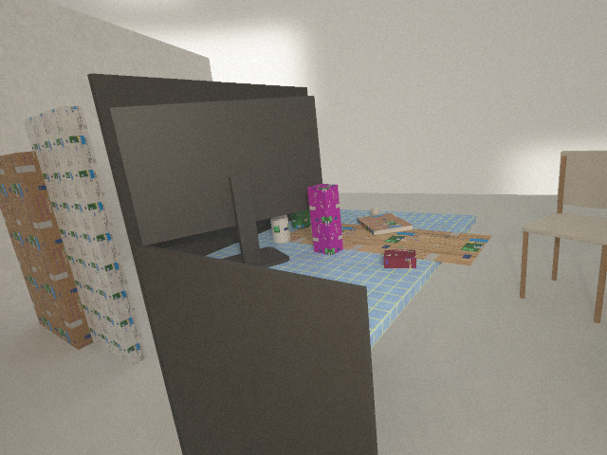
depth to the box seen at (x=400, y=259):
93 centimeters
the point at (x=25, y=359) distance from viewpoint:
209 centimeters
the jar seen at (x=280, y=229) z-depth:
125 centimeters
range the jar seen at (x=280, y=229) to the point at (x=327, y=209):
26 centimeters
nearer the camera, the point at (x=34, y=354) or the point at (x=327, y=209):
the point at (x=327, y=209)
